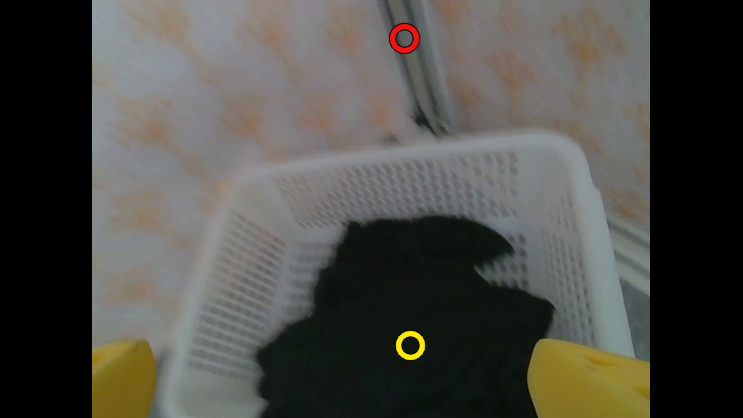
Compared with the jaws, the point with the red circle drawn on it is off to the right.
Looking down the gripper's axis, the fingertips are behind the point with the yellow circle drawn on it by 6 inches.
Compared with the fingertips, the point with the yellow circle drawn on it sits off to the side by 2 inches right.
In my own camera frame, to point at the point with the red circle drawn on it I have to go up.
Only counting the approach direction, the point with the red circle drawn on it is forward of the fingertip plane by 17 inches.
